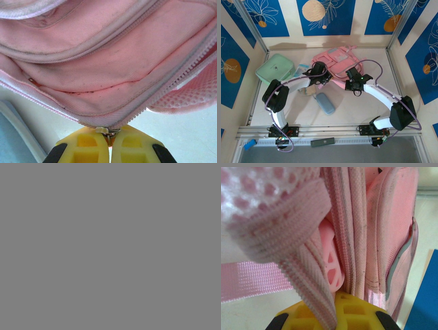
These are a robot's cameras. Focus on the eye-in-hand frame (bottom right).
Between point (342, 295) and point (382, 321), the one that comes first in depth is point (382, 321).
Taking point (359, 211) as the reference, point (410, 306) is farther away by 48.0 cm.
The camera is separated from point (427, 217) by 56.2 cm.
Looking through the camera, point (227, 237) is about 11.6 cm away.
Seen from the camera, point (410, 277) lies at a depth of 56.2 cm.
